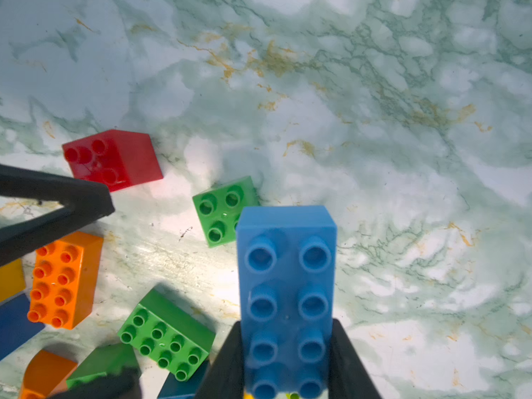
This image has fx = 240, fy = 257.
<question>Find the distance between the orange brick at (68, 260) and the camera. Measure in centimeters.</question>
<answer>The distance from the camera to the orange brick at (68, 260) is 16.6 cm.</answer>
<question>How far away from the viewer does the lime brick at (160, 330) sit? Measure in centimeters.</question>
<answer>The lime brick at (160, 330) lies at roughly 17.2 cm from the camera.</answer>
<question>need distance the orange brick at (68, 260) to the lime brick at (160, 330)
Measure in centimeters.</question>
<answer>A straight line from the orange brick at (68, 260) to the lime brick at (160, 330) would be 7.9 cm long.</answer>
